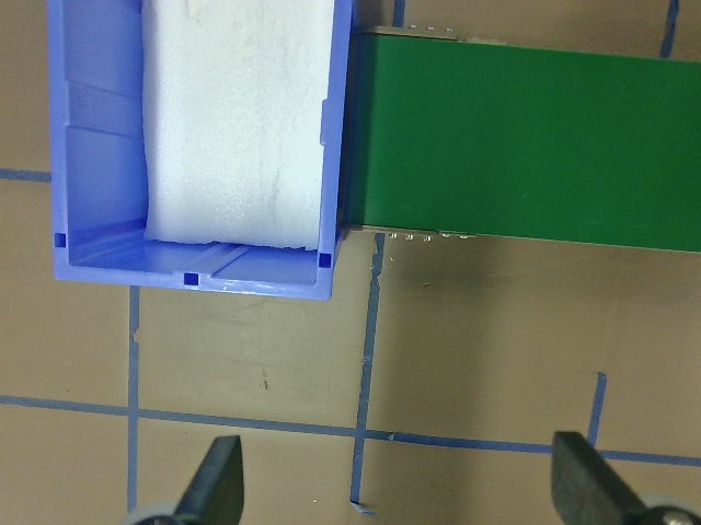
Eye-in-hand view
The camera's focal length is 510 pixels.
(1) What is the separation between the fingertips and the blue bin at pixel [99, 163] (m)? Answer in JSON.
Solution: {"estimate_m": 0.339}
